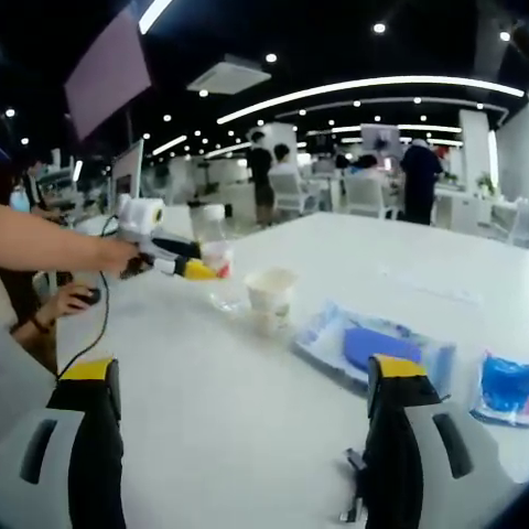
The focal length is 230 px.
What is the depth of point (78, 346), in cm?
31.1
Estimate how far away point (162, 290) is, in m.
0.50
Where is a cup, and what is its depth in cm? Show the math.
Pixel: (269, 311)
Edges: (251, 306), (292, 296)
Span in pixels = √((292 - 251)² + (306 - 296)²) = 42 px
Actual span ≈ 5.5 cm
Distance = focal length · actual span / span in pixels = 230 · 5.5 / 42 = 30.1 cm
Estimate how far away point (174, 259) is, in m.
0.35
